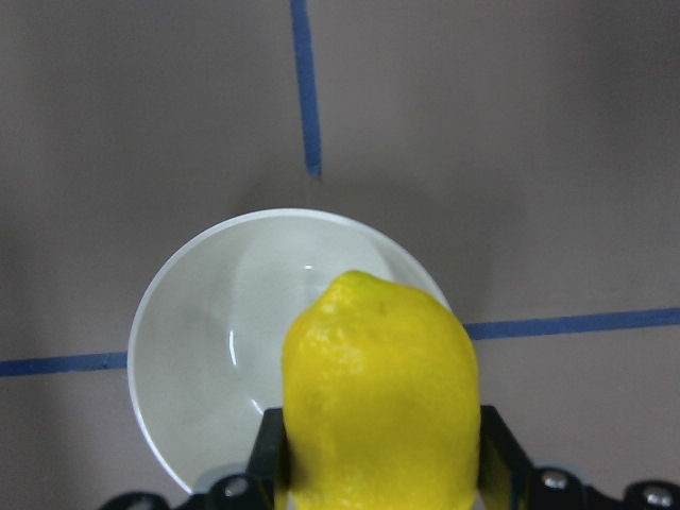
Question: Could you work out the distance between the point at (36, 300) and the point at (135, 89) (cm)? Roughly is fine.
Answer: I get 14 centimetres.

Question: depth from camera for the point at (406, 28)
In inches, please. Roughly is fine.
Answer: Around 11 inches.

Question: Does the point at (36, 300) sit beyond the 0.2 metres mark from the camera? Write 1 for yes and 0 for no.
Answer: 1

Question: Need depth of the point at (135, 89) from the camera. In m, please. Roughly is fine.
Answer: The depth is 0.28 metres.

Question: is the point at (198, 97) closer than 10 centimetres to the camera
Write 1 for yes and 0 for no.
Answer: 0

